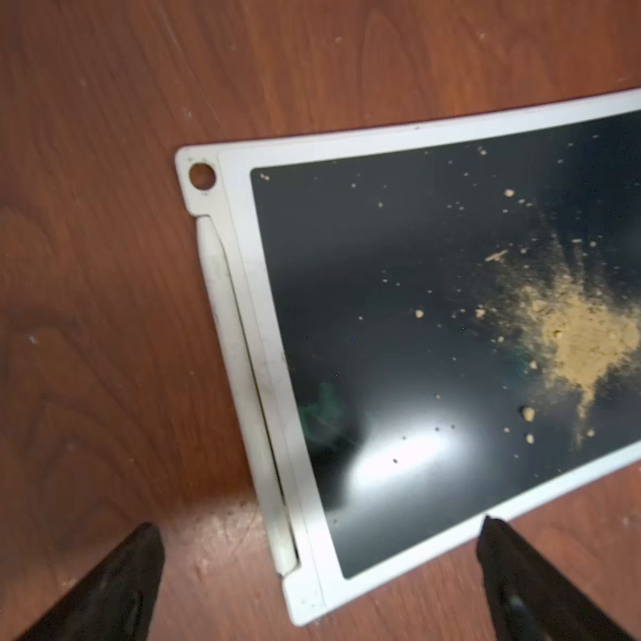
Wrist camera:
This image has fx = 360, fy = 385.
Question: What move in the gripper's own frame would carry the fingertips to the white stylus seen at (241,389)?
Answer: left 2.8 cm / up 1.5 cm / forward 4.0 cm

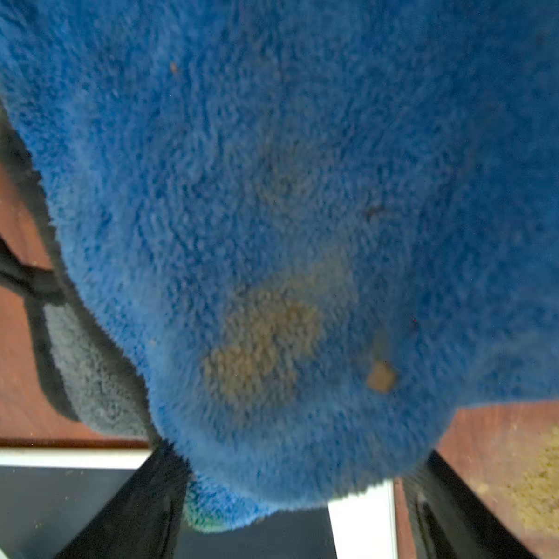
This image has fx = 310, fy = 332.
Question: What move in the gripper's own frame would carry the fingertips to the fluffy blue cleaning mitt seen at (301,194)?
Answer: left 0.1 cm / up 7.1 cm / forward 1.3 cm

